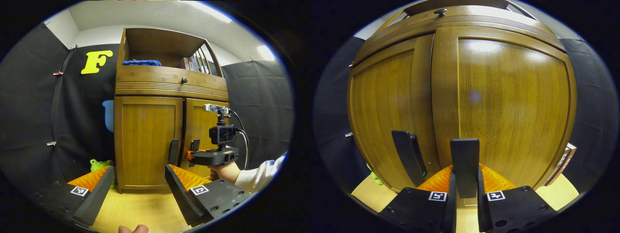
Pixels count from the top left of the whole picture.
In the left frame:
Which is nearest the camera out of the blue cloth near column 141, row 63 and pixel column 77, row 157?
The blue cloth near column 141, row 63.
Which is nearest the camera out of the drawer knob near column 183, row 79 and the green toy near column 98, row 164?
The drawer knob.
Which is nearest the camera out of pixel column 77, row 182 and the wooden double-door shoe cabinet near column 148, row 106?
Pixel column 77, row 182.
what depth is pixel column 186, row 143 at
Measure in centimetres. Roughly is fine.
41 cm.
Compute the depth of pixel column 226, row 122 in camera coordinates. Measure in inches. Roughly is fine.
18 in.
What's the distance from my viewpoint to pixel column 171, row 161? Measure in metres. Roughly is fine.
0.38 m.
